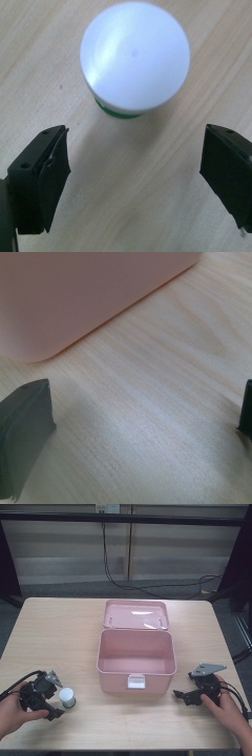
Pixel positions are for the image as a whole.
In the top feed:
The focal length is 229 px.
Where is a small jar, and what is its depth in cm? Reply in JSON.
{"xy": [134, 58], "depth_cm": 8.6}
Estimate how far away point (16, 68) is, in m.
0.14
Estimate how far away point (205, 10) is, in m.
0.14
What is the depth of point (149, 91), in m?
0.09
